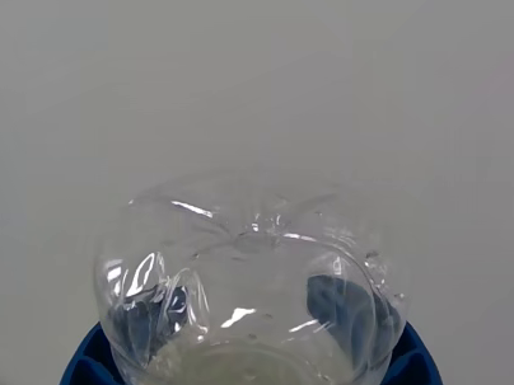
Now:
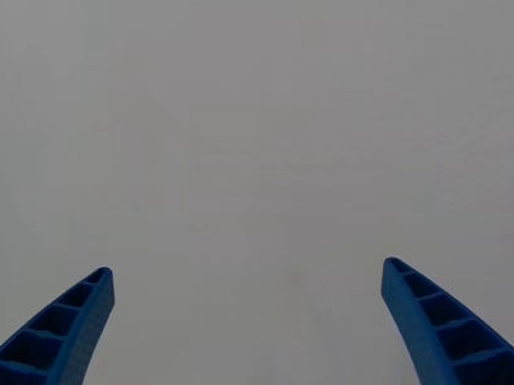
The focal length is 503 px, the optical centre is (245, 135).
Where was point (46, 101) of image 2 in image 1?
[39, 100]
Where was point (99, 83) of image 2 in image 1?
[81, 88]
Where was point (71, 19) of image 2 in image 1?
[56, 45]
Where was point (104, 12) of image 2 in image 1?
[82, 41]
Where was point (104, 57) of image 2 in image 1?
[84, 71]
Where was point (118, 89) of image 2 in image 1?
[96, 92]
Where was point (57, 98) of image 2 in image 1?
[48, 98]
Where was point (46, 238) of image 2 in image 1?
[45, 195]
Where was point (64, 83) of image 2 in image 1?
[53, 88]
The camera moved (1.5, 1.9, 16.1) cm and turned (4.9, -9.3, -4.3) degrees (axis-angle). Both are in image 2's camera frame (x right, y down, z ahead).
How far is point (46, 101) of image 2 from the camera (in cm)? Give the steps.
In image 1: (39, 100)
Lens distortion: small
Corrected for the turn = (39, 100) rotated by (-4.9, 9.3, 4.3) degrees = (131, 132)
Shift in x = 131 - 46 = 85 px
Pixels from centre = 131 - 245 = -114 px
Depth = (focal length * move right - pixels from centre * move ahead) / shift = (503 * 1.5 - (-114) * 16.1) / 85 = (754.5 - (-1835.4)) / 85 = 2589.9 / 85 = 30.5 cm
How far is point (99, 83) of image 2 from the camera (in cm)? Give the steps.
In image 1: (81, 88)
Lens distortion: small
Corrected for the turn = (81, 88) rotated by (-4.9, 9.3, 4.3) degrees = (170, 124)
Shift in x = 170 - 99 = 71 px
Pixels from centre = 170 - 245 = -75 px
Depth = (focal length * move right - pixels from centre * move ahead) / shift = (503 * 1.5 - (-75) * 16.1) / 71 = (754.5 - (-1207.5)) / 71 = 1962 / 71 = 27.6 cm
